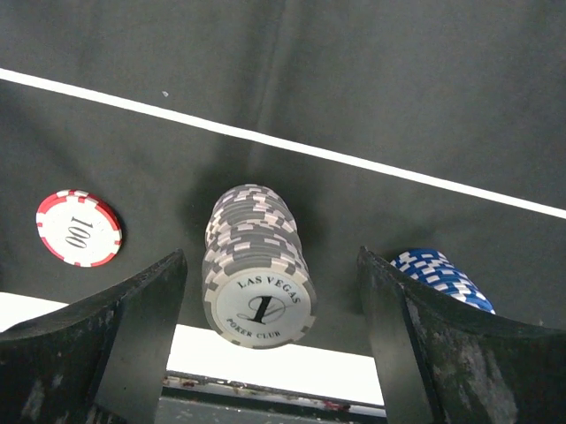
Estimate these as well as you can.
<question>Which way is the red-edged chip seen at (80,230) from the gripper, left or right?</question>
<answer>Left.</answer>
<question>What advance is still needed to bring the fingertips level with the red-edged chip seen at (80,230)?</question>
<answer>Around 2.5 centimetres.</answer>
